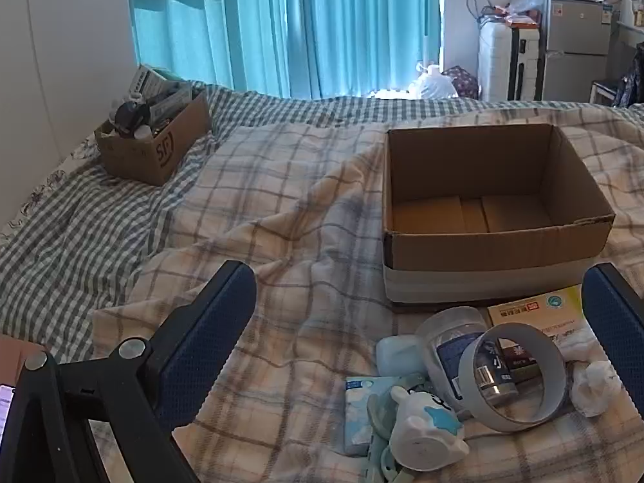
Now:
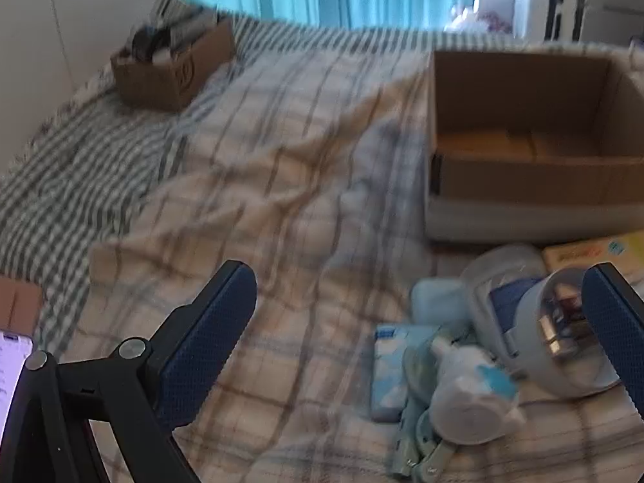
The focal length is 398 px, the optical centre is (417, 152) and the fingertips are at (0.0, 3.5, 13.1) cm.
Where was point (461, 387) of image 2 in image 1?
[411, 424]
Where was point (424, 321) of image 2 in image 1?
[387, 372]
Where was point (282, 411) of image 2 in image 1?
[271, 451]
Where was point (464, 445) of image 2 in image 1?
[421, 472]
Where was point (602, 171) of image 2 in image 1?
[537, 237]
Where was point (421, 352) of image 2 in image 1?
[383, 399]
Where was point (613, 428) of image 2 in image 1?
[547, 455]
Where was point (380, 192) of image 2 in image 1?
[346, 262]
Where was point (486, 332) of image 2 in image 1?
[438, 380]
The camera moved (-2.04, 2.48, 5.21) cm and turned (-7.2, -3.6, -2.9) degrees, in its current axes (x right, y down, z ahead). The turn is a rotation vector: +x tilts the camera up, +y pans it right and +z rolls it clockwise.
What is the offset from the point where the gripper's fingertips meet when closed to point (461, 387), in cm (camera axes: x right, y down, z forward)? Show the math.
Same point in image 1: (411, 424)
Lens distortion: too large to triangulate
Depth ≈ 17.9 cm
Right of the camera ≈ 2.3 cm
Down from the camera ≈ 12.2 cm
From the fingertips = (right, down, depth) − fingertips = (2.3, 12.2, 17.9) − (0.0, 3.5, 13.1) = (2.3, 8.7, 4.8) cm
Between the fingers? no
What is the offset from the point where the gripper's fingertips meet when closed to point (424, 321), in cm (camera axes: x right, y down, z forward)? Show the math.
Same point in image 1: (387, 372)
Lens distortion: too large to triangulate
Depth ≈ 28.3 cm
Right of the camera ≈ 0.6 cm
Down from the camera ≈ 12.8 cm
From the fingertips = (right, down, depth) − fingertips = (0.6, 12.8, 28.3) − (0.0, 3.5, 13.1) = (0.6, 9.3, 15.2) cm
Between the fingers? no
